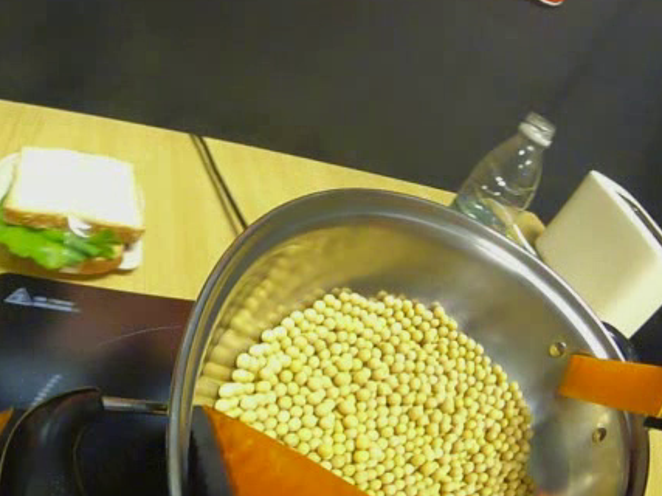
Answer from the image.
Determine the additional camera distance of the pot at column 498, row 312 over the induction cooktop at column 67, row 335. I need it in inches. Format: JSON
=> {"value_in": 2.8}
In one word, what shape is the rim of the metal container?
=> Round
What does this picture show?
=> A metal pot holding many small pale-yellow beans is seen from above, with a sandwich, a clear bottle and a black cooktop around it on a wooden table.
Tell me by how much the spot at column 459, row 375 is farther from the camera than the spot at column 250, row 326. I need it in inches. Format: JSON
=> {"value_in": 2.4}
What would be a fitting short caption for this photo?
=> Cooking pot of dried beans
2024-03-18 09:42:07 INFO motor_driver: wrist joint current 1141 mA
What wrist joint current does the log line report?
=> 1141 mA
